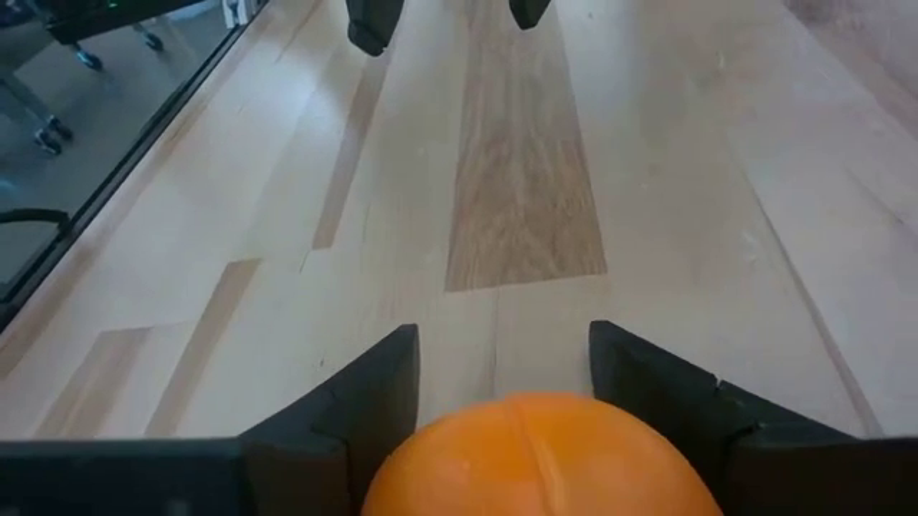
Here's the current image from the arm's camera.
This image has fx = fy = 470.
What's the z-distance of the toy orange at pixel (537, 453) from the camera in cm? Reply in plain English. Answer: Around 5.8 centimeters.
